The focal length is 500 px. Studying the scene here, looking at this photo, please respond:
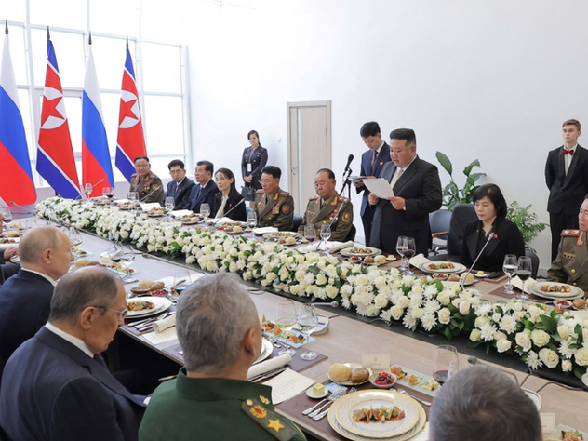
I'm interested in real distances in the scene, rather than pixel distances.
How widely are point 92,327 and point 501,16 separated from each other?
5934 millimetres

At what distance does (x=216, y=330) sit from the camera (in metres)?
1.23

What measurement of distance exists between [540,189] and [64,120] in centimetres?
645

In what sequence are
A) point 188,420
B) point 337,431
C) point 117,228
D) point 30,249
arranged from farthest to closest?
1. point 117,228
2. point 30,249
3. point 337,431
4. point 188,420

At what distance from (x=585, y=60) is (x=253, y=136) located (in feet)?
17.1

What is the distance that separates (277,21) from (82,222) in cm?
535

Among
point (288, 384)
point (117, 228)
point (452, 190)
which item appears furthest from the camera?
point (452, 190)

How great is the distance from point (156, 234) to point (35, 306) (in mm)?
1765

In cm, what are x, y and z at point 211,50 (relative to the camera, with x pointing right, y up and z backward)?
(-166, 343, -1000)

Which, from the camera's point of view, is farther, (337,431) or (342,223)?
(342,223)

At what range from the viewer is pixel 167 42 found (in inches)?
402

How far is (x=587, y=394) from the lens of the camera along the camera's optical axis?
171 centimetres

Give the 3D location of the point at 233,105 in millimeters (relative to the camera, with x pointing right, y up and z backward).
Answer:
(-1178, 2251, -9738)

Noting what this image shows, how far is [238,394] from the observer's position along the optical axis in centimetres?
119

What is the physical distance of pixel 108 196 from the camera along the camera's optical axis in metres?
6.29

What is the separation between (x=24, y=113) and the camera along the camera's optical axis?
8.64 m

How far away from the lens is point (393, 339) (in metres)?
2.19

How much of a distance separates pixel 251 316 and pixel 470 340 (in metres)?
1.23

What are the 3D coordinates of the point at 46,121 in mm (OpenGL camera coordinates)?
(-3572, 1428, -7111)

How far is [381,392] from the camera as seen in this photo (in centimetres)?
166

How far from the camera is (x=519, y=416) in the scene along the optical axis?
0.85 metres

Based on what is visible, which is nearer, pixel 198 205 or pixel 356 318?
pixel 356 318

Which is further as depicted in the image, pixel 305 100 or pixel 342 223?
pixel 305 100
